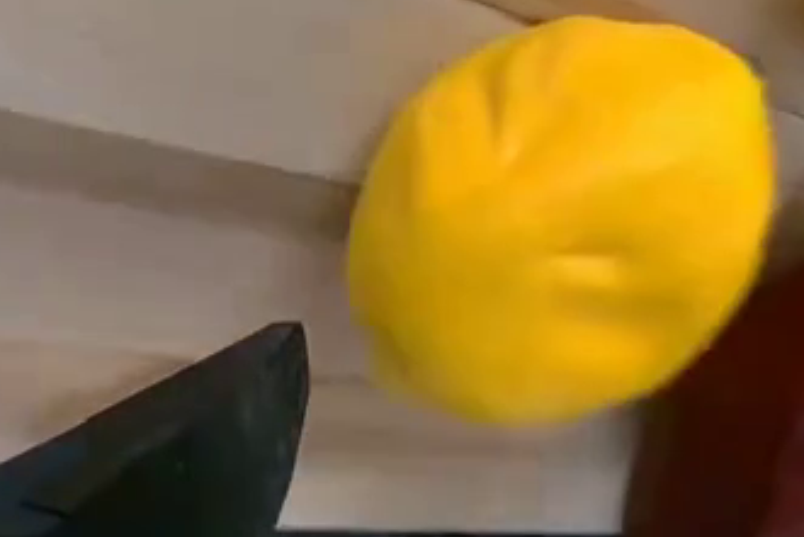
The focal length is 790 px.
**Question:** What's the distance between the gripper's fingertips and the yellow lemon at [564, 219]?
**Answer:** It measures 0.023 metres.

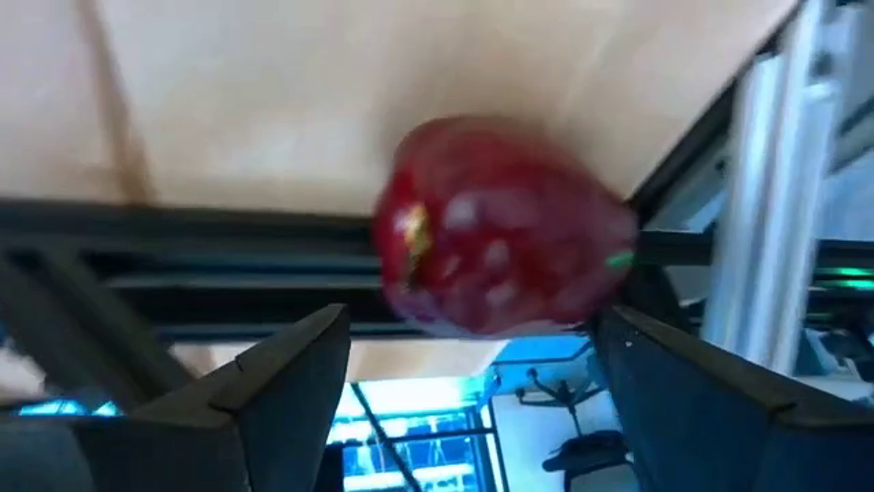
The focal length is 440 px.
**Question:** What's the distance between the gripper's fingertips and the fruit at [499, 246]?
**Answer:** It measures 0.026 metres.

